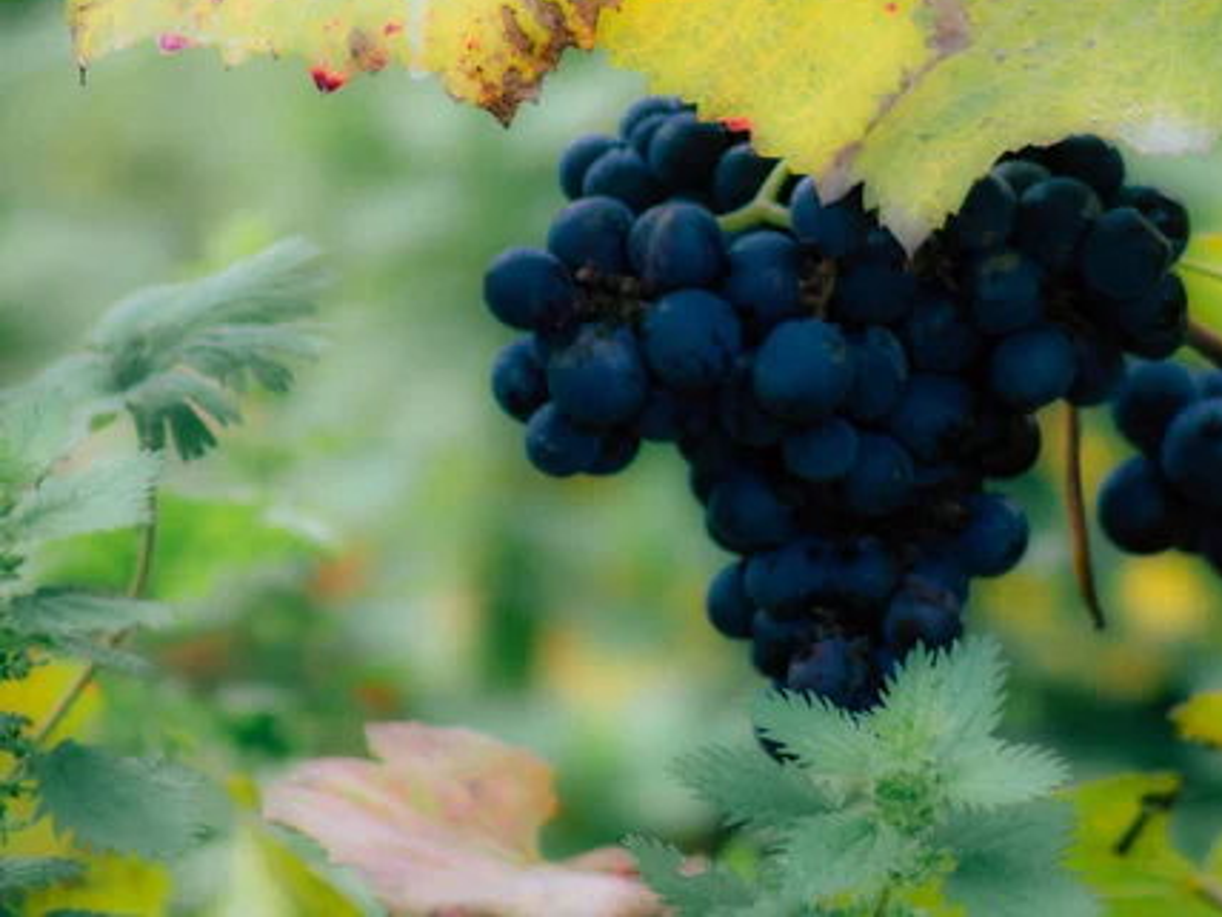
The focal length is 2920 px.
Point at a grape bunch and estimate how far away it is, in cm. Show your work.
Position in the image: (829, 367)
Edge pixels: (503, 355), (1212, 401)
Apparent span = √((1212 − 503)² + (401 − 355)²) = 710 px
True span ≈ 9.3 cm
Distance from the camera = focal length × true span / apparent span = 2920 × 9.3 / 710 = 38.2 cm
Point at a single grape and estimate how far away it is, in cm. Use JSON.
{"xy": [1217, 455], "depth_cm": 40.6}
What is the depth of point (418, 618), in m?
0.550
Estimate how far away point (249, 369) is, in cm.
41.1
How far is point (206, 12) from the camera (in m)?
0.354
